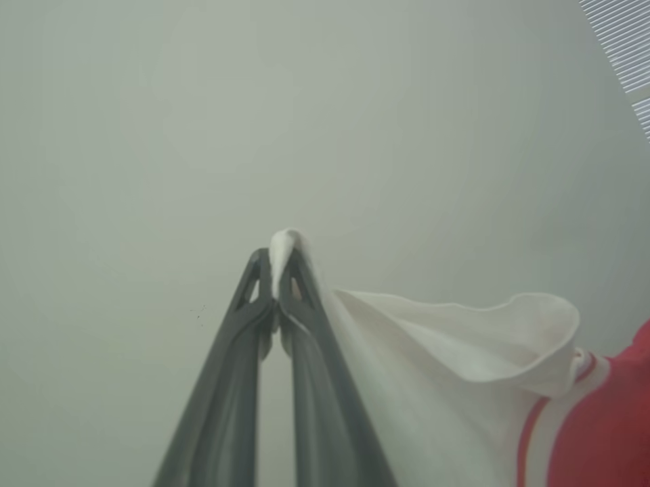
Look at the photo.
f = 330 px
**Are the camera and point <105, 74> separated by more than 340 millimeters?**
yes

**Looking at this photo, what's the depth of the pale wall @ <62, 134>? Roughly is fine.**
about 434 millimeters

**How much distance separates the camera from point <70, 273>? Roughly is fine.**
about 432 millimeters

**Give the 3D distance separating point <13, 208> and the pale wall @ <62, 134>. Roughly is fine.**
about 126 millimeters

**What is the depth value of point <302, 182>? Roughly is fine.**
about 502 millimeters

**I want to know how far point <131, 424> is from the camera. Roughly is fine.**
about 445 millimeters

**How far do you reckon point <24, 63> is from point <302, 182>? Roughly is fine.**
about 455 millimeters

